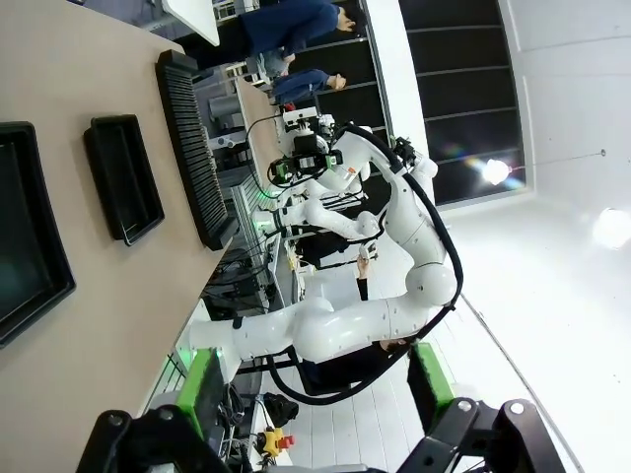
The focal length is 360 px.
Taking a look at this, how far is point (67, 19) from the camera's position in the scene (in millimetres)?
351

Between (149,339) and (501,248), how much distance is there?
4802 millimetres

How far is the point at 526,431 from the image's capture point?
7.4 centimetres

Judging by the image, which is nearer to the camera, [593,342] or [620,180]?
[593,342]

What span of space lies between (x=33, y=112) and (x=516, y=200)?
6349 mm

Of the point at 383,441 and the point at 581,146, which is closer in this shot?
the point at 383,441

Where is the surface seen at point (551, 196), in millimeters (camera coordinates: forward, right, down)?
(4912, 3864, -734)

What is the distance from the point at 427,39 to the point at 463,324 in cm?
416.5

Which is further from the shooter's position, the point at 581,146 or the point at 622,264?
the point at 581,146

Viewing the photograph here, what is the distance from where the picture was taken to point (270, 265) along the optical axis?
2027mm

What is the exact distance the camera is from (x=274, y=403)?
7.454 ft

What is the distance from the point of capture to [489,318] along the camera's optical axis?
342.3 cm

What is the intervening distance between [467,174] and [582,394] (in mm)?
4153

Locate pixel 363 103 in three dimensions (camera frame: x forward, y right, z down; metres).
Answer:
(5.144, 0.731, -2.102)

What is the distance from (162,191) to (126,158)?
0.434 ft

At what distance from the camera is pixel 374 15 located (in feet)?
14.221

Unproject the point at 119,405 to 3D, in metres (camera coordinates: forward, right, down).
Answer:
(0.377, -0.252, 0.212)

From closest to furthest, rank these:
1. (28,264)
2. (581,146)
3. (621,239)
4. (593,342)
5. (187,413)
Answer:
(187,413) < (28,264) < (621,239) < (593,342) < (581,146)

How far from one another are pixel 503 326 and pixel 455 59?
4.065m

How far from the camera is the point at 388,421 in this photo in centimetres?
262.4

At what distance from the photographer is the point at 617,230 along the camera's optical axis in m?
2.086

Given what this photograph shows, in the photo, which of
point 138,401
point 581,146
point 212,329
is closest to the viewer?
point 138,401

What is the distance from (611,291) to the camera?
9.952 ft
